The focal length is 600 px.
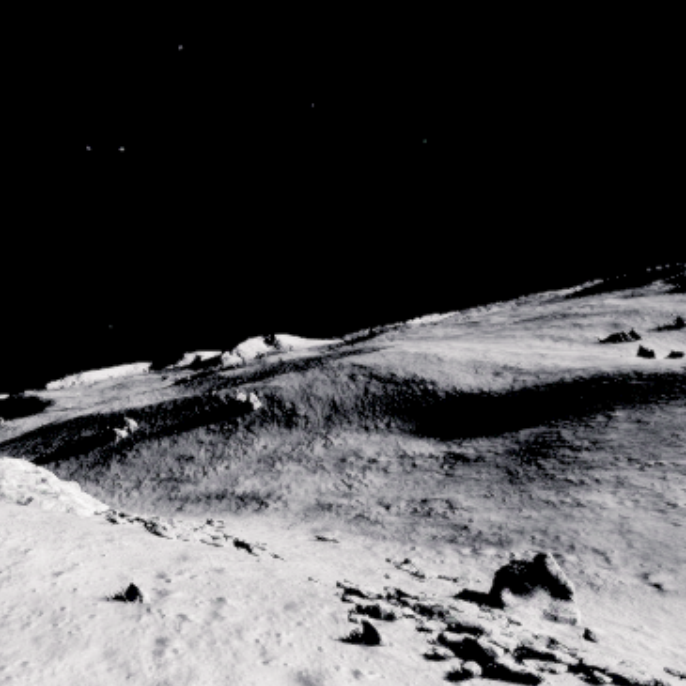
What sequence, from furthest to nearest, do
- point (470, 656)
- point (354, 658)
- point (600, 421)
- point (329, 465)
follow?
point (329, 465) > point (600, 421) > point (470, 656) > point (354, 658)

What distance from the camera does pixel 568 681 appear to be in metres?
15.9

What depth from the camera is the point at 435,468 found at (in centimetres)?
6651

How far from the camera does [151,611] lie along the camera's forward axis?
1649 cm

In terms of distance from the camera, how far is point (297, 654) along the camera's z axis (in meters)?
15.1

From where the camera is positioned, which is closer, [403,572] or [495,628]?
[495,628]

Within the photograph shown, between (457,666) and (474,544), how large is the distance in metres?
24.4

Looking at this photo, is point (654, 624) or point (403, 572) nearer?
point (654, 624)

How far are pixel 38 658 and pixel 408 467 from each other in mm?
58467

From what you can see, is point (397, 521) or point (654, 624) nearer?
point (654, 624)

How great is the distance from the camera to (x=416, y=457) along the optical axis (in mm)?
73336

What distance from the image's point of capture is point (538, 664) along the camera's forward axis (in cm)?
1651

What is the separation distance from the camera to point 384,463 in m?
72.7

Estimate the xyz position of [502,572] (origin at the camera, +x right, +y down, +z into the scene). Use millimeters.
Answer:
(6449, 9683, 27425)

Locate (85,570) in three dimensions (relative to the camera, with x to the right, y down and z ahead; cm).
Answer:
(-868, 760, 1950)

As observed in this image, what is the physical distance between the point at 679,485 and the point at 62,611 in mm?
42031

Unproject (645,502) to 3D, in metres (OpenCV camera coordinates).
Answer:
(18.80, 10.13, 42.44)

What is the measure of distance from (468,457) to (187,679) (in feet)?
191

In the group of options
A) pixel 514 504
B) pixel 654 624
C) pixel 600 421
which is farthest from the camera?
pixel 600 421

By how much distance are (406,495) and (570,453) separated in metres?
15.4

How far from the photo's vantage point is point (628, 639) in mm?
23380

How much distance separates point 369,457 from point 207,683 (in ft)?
209

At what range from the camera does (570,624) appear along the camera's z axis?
81.4 ft
